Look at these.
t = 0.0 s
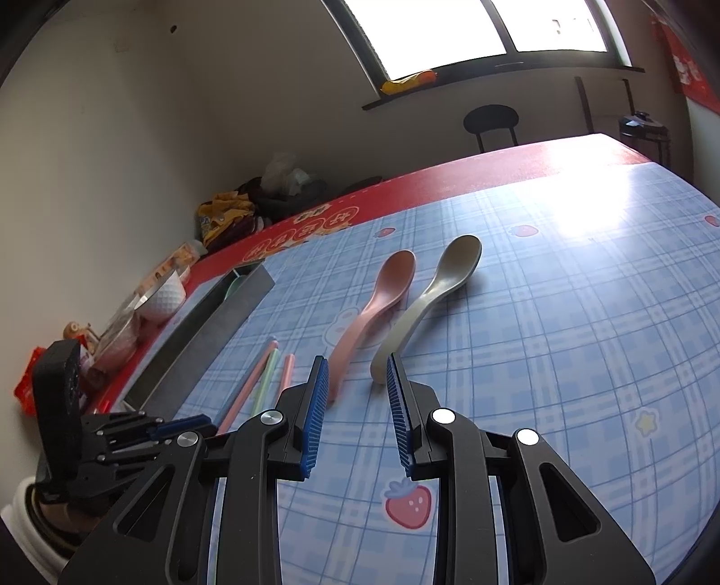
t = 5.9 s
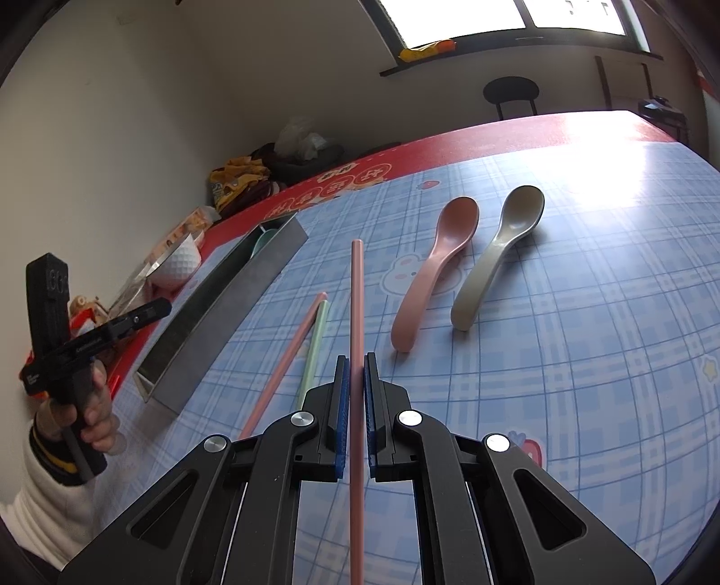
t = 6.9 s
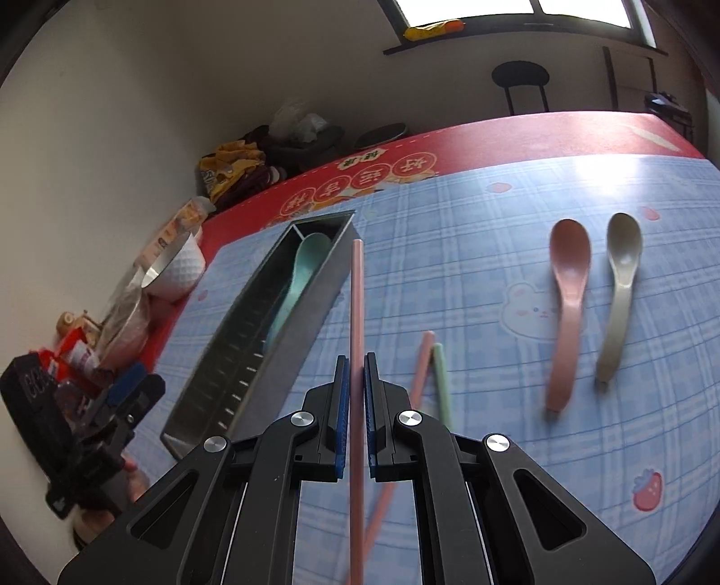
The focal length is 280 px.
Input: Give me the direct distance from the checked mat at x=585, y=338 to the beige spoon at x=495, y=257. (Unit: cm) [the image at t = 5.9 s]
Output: 7.7
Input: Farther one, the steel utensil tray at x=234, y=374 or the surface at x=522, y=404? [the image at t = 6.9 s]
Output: steel utensil tray at x=234, y=374
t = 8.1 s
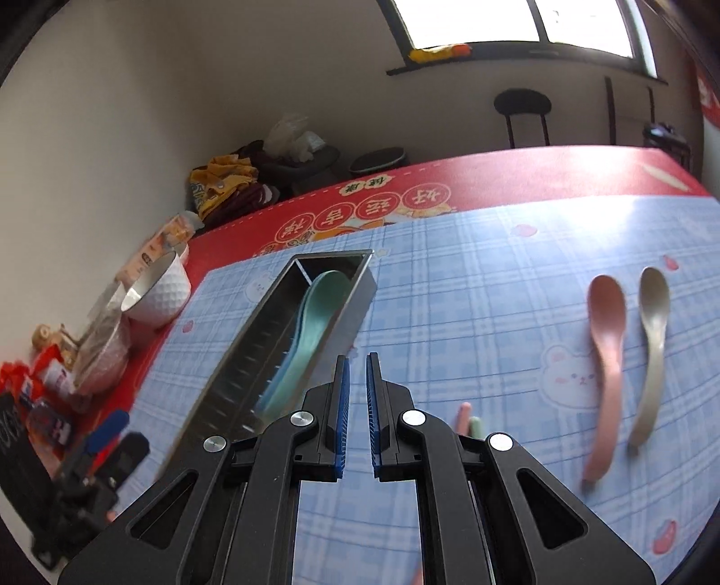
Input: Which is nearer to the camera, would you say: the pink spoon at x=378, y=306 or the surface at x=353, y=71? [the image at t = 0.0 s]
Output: pink spoon at x=378, y=306
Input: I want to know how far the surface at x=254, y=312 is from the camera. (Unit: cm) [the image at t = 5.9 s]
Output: 28.7
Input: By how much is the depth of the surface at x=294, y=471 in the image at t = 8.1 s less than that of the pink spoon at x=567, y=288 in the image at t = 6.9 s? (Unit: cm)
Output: 8.3
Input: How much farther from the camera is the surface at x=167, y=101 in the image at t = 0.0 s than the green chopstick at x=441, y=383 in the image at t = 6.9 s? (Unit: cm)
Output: 72.0
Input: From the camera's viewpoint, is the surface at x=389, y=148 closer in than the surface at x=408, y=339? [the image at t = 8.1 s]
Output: Nope
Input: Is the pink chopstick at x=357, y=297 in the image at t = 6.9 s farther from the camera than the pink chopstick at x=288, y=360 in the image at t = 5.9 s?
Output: Nope
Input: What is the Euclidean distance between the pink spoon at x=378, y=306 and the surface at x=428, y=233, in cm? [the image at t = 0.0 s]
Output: 13.4
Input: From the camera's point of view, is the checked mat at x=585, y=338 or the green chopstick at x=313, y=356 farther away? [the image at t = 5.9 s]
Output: green chopstick
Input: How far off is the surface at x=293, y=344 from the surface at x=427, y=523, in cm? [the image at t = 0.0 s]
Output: 19.8
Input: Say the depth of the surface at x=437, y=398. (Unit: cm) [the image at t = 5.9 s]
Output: 13.6
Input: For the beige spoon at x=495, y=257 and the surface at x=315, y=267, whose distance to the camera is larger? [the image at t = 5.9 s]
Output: surface at x=315, y=267
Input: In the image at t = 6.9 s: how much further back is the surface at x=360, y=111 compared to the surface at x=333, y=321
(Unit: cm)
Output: 76.9
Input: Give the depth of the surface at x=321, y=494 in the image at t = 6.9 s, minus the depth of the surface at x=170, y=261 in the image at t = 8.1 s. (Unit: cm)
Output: -27.7
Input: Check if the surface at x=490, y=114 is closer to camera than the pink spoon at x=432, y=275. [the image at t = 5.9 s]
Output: Nope
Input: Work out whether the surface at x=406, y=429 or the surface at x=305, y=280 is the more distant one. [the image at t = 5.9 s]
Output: surface at x=305, y=280
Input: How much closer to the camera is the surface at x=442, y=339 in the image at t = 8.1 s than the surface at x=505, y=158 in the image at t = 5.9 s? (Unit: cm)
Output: 9.0
